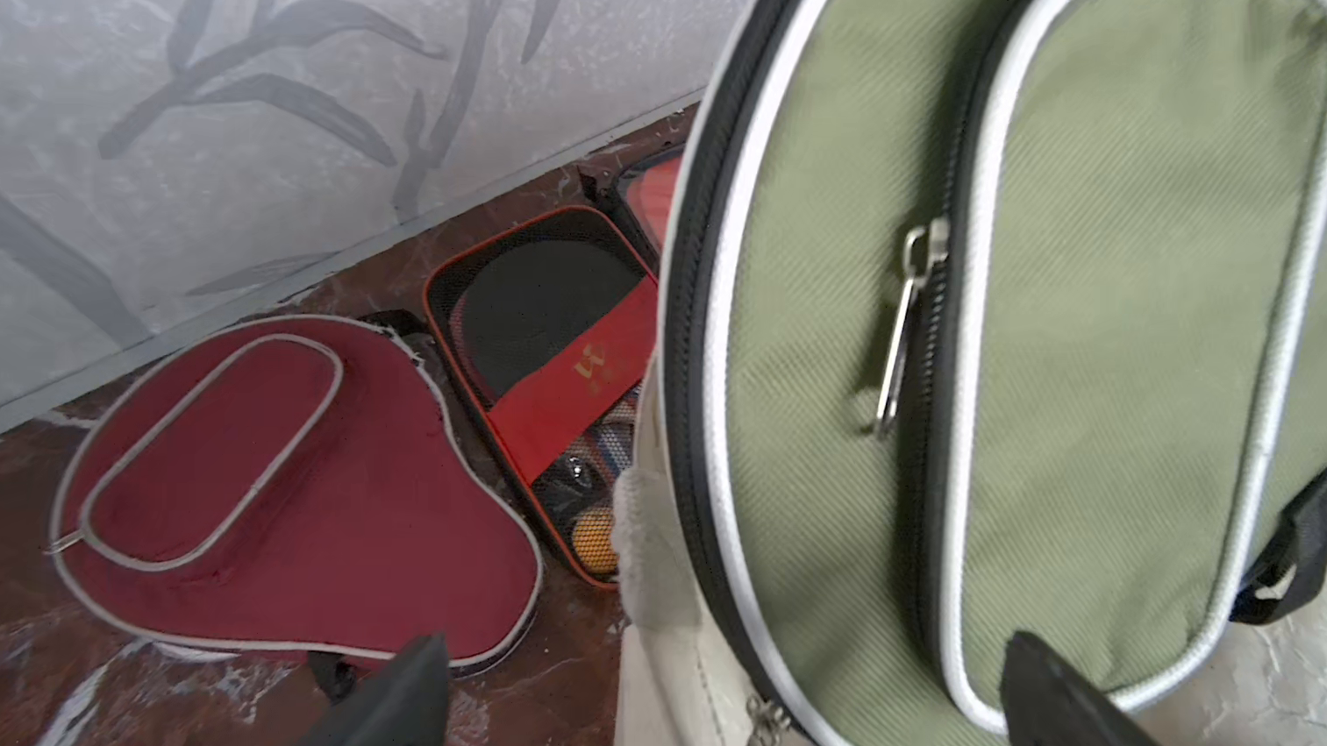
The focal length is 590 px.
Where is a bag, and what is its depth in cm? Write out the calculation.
Location: (275, 512)
Opposite edges: (287, 653), (313, 316)
Size in pixels = √((313 - 287)² + (653 - 316)²) = 338 px
Actual size ≈ 20.5 cm
Distance = focal length · actual size / size in pixels = 590 · 20.5 / 338 = 35.8 cm
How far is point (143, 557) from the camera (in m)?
0.317
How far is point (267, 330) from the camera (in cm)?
40.9
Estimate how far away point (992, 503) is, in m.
0.121
